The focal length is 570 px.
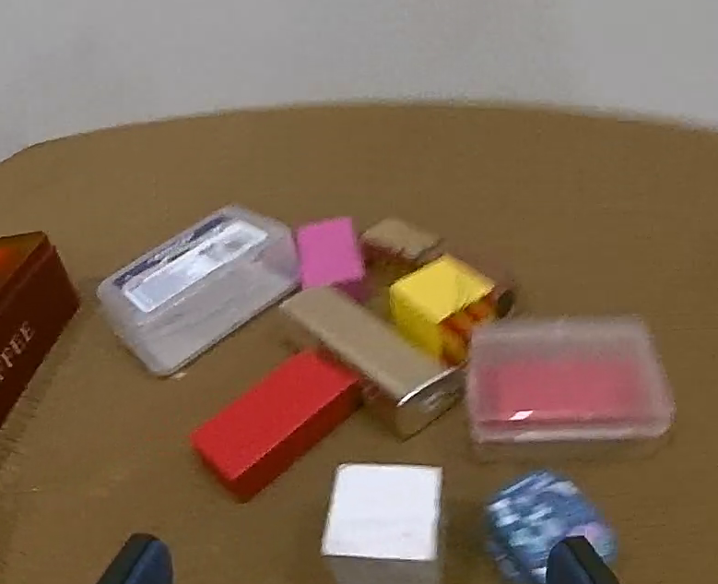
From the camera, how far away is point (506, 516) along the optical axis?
0.524 feet

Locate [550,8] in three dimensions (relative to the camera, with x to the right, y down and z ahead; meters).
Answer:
(0.151, -0.233, 0.401)

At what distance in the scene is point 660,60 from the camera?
383 millimetres

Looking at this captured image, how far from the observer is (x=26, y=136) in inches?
29.10

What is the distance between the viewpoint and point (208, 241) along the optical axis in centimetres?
29.4

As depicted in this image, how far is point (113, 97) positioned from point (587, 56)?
532 millimetres

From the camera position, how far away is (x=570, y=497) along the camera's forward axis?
161 mm

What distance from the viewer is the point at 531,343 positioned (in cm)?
21.8

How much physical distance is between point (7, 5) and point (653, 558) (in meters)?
0.848

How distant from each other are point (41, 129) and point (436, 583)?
2.676 ft

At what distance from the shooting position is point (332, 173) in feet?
1.323

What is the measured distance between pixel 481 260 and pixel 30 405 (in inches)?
9.80

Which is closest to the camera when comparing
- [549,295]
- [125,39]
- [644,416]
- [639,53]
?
[644,416]

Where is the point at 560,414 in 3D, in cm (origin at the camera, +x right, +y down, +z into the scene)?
(7.3, 4.3, 19.2)

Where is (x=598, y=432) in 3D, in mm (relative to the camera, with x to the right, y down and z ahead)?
(85, 48, 185)

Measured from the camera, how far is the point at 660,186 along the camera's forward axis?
32.3 centimetres

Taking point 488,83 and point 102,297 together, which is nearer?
point 102,297

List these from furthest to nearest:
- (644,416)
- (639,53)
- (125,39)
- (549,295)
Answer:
1. (125,39)
2. (639,53)
3. (549,295)
4. (644,416)

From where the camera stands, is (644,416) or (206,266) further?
(206,266)

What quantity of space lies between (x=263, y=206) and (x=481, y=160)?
0.153 meters

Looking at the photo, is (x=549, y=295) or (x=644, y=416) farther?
(x=549, y=295)

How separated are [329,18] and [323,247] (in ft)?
0.950

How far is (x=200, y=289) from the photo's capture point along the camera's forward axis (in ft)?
0.869
